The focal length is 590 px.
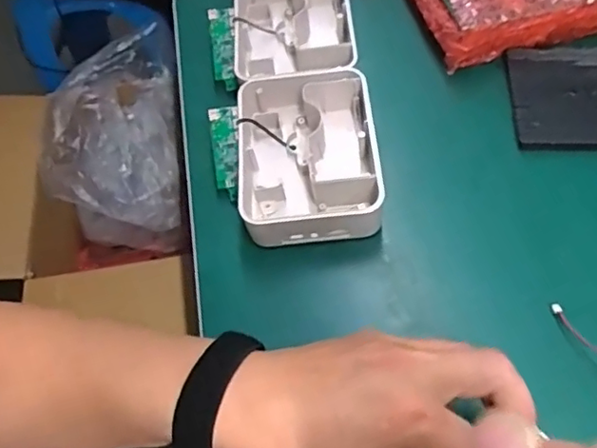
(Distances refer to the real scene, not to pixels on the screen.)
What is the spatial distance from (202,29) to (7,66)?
1234mm

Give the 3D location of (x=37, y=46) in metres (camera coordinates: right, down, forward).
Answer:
(-0.627, -0.428, 1.396)

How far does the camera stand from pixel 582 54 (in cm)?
47.0

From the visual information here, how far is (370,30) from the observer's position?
1.784 ft

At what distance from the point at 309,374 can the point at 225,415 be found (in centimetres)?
4.3

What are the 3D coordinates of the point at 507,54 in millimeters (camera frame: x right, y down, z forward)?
(173, -140, 477)

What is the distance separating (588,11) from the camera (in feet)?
1.51

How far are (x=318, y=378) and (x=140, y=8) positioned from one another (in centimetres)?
96.4

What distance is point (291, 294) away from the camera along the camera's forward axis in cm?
44.8

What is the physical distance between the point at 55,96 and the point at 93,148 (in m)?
0.10

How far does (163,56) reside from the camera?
958 millimetres

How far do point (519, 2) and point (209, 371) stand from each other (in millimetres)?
367

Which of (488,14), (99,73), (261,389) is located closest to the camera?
(261,389)

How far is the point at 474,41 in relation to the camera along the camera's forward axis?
461 millimetres

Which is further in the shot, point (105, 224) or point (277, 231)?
point (105, 224)

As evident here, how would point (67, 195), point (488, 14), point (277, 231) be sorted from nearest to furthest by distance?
1. point (277, 231)
2. point (488, 14)
3. point (67, 195)

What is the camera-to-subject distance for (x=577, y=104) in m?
0.45

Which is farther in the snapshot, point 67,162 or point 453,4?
point 67,162

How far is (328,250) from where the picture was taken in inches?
17.23

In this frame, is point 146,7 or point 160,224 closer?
point 160,224

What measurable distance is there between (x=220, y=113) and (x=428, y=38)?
0.663ft

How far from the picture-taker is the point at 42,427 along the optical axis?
0.32 metres

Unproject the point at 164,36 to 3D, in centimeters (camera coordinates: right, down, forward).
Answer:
(-21.2, -29.7, 91.5)
